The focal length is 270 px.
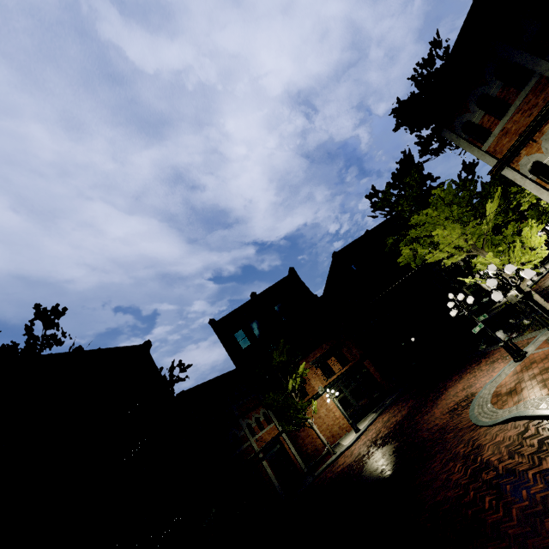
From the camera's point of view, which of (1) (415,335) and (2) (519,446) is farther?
(1) (415,335)

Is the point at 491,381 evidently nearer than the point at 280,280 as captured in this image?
Yes

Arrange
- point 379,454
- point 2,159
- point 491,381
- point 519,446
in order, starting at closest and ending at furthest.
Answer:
point 519,446
point 491,381
point 379,454
point 2,159

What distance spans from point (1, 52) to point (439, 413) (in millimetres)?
125762

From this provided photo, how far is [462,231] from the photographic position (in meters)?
11.9

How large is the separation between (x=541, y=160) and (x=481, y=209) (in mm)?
3380

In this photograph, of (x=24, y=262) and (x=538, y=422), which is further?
(x=24, y=262)

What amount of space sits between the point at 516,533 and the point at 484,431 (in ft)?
15.1

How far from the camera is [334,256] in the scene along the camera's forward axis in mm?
31750

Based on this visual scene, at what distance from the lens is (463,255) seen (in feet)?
41.3

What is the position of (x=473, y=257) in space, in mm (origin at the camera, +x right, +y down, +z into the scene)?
(17803, -1500, 24609)

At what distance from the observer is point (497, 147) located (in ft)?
33.3

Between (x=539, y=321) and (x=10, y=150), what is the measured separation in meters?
117

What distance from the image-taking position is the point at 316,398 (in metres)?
24.5

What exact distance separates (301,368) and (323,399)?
455 centimetres

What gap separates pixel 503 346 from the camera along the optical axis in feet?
38.9

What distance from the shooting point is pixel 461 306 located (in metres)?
12.7

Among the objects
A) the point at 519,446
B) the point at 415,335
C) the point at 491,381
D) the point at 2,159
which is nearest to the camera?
the point at 519,446

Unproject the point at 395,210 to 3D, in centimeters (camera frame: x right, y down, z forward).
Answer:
(600, -318, 1366)

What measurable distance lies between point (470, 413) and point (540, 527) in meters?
6.49

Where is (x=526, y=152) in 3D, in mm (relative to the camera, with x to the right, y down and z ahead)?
(8735, -4241, 9523)

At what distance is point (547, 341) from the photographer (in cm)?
1139

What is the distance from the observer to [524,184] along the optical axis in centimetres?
993
